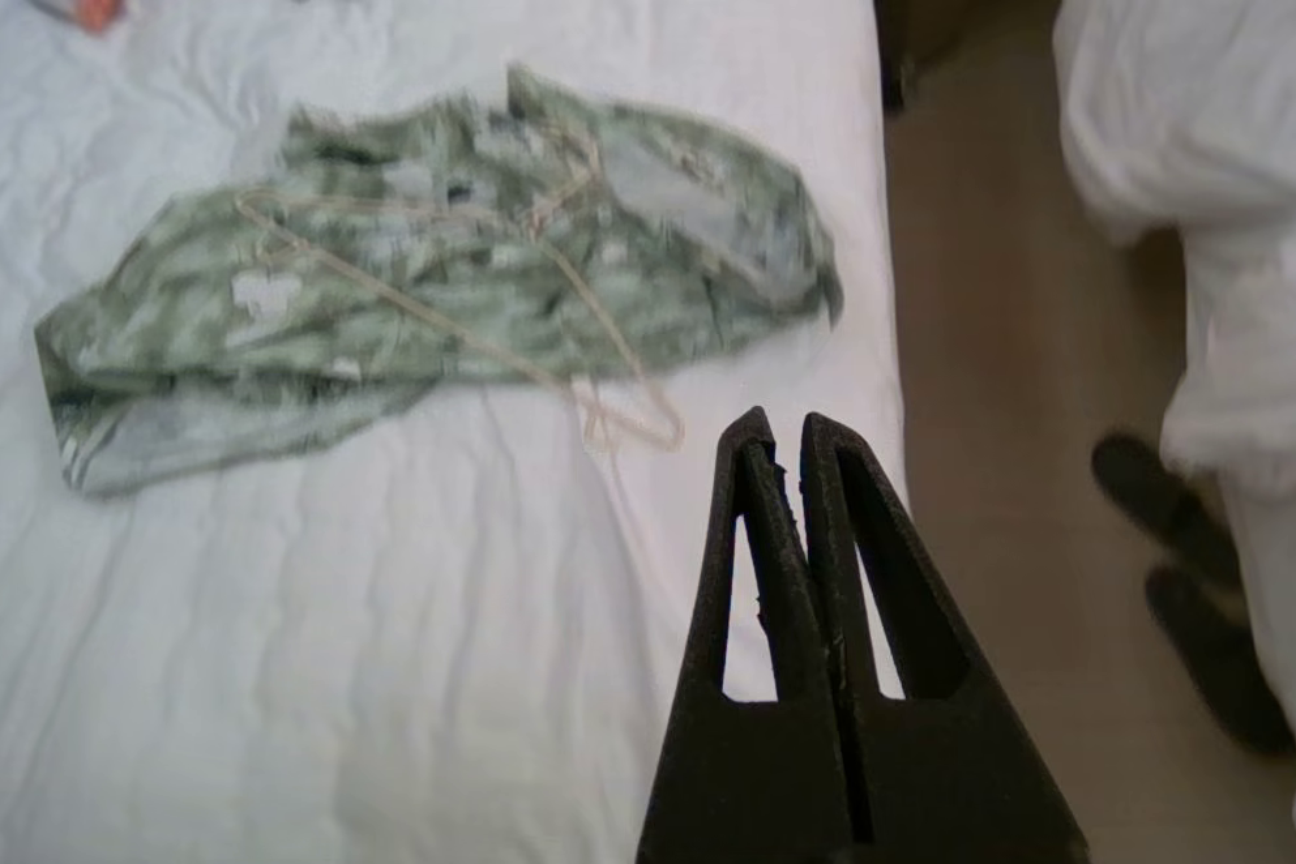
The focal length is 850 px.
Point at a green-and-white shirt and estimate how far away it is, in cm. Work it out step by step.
Location: (416, 287)
Endpoints: (36, 341), (797, 172)
Size in the image = √((797 − 36)² + (341 − 172)²) = 780 px
True size ≈ 57.9 cm
Depth = focal length × true size ÷ size in the image = 850 × 57.9 ÷ 780 = 63.1 cm
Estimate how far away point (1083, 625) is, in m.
1.163
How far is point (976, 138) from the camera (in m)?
1.533
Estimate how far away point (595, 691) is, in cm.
54.6
